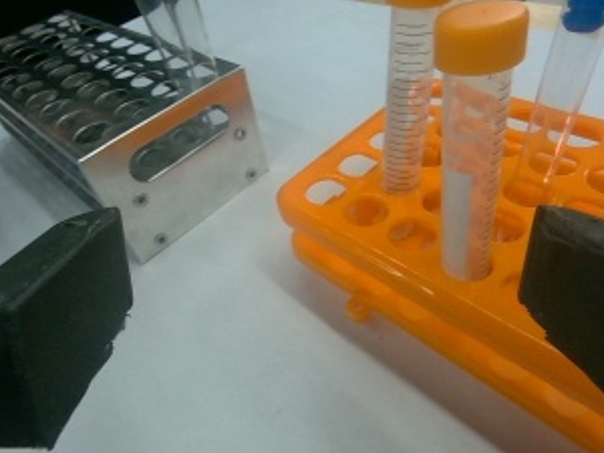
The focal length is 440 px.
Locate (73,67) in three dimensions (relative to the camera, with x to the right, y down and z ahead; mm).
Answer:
(-148, -103, 279)

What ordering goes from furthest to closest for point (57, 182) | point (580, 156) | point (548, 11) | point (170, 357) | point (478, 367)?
1. point (548, 11)
2. point (57, 182)
3. point (170, 357)
4. point (580, 156)
5. point (478, 367)

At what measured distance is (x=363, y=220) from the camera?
0.607 ft

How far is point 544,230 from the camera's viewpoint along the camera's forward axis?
86 mm

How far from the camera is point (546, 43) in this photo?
0.347 meters

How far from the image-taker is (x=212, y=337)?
207mm

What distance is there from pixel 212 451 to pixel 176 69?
196 millimetres

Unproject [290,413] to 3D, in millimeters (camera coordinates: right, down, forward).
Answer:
(-5, 75, 175)

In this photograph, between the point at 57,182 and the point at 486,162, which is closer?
the point at 486,162

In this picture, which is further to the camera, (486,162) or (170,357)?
(170,357)

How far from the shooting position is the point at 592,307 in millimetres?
77

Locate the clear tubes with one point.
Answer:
(174, 23)

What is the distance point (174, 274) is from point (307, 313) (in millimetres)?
80

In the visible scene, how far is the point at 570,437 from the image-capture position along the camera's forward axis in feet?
0.464

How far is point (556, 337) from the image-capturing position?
0.086 m

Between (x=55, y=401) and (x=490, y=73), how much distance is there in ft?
0.364

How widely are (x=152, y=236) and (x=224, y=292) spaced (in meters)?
0.056

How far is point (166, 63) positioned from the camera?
250 mm
